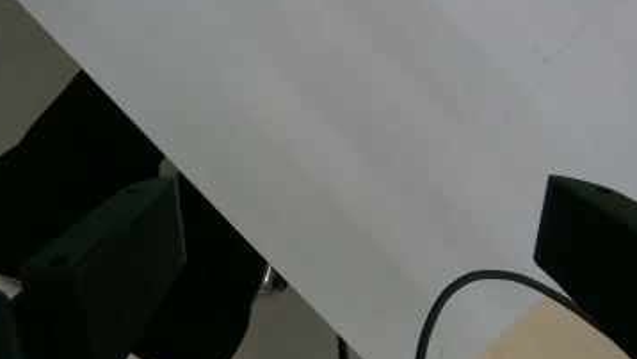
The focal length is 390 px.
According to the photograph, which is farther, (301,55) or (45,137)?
(45,137)

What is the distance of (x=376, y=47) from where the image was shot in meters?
0.313

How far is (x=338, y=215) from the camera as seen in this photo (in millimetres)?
320

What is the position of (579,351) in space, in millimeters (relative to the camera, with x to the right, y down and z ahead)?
(209, 138, 311)

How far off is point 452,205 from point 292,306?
0.834m

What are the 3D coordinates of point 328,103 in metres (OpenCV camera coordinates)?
(0.008, -0.062, 0.317)

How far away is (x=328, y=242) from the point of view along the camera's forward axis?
32.1cm

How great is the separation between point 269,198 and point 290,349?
0.871m

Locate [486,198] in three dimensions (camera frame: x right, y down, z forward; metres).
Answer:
(0.135, 0.015, 0.310)

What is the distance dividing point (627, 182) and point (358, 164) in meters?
0.212

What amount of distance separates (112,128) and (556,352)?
50.9cm

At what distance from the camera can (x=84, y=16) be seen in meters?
0.331

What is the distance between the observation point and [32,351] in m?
0.055

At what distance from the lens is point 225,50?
0.322 m

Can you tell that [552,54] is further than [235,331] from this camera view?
No

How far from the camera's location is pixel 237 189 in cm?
32.5

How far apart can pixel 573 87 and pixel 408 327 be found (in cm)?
23.4

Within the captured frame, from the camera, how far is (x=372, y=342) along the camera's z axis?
12.62 inches

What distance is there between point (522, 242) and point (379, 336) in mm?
138

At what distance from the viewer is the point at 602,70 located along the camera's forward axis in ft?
0.984

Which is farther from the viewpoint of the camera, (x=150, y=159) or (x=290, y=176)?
(x=150, y=159)
